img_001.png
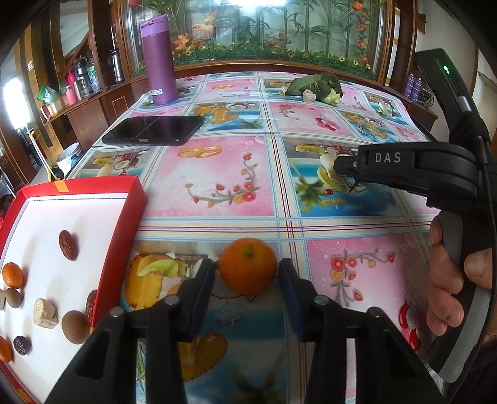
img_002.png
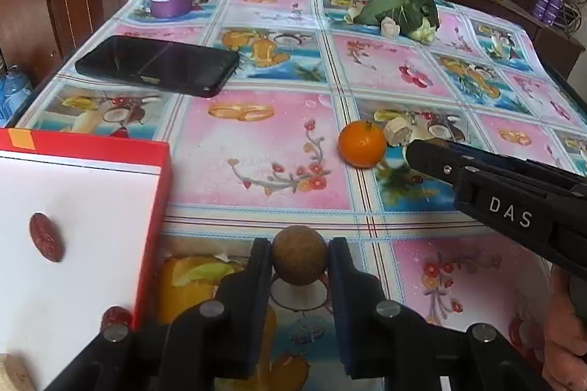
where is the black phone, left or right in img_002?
left
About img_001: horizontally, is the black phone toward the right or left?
left
